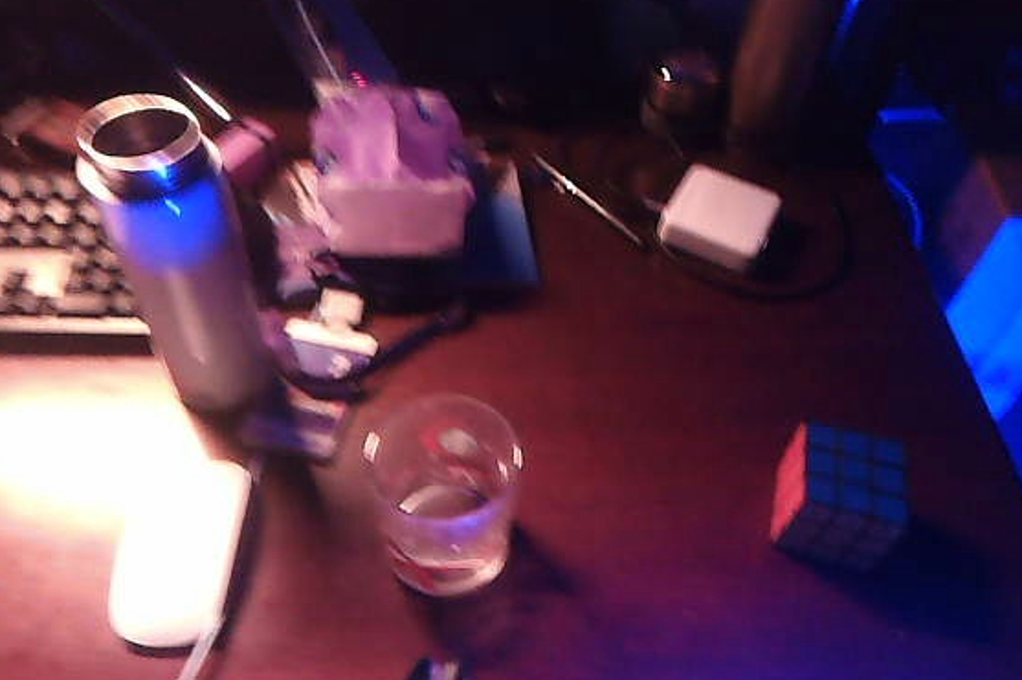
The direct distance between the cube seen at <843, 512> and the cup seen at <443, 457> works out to 0.23 m.
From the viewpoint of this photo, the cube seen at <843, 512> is 0.46 m away.
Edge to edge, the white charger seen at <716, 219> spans 0.08 m.
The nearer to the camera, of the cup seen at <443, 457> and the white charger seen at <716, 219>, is the cup.
